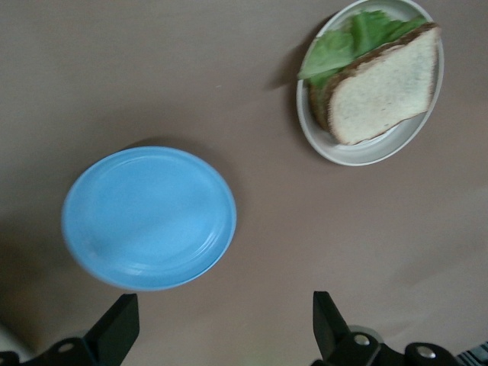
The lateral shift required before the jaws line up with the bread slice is 6.8 inches to the right.
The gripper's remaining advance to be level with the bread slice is 7.7 inches.
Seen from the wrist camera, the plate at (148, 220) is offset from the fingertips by 4.5 inches to the left.
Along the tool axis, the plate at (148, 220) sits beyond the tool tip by 8.3 inches.
